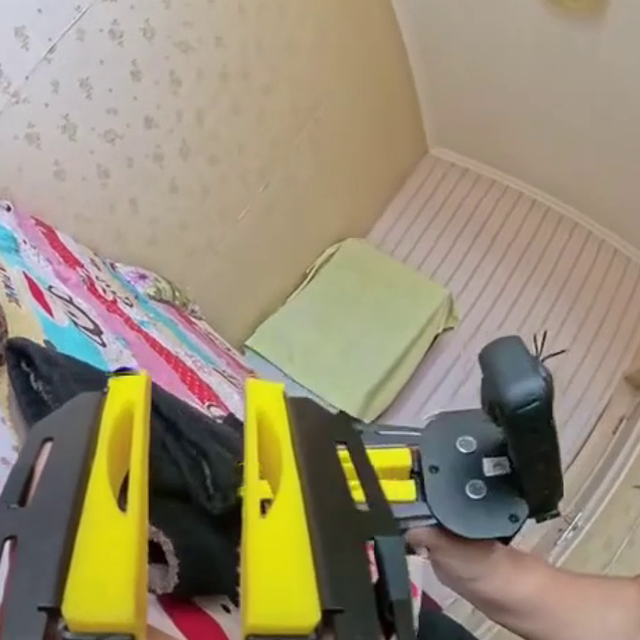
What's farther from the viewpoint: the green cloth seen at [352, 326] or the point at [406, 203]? the point at [406, 203]
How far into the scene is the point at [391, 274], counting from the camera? 10.1ft
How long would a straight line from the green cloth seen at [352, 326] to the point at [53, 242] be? 6.7ft
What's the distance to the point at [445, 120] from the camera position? 11.3ft
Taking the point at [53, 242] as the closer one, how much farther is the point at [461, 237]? 7.4ft
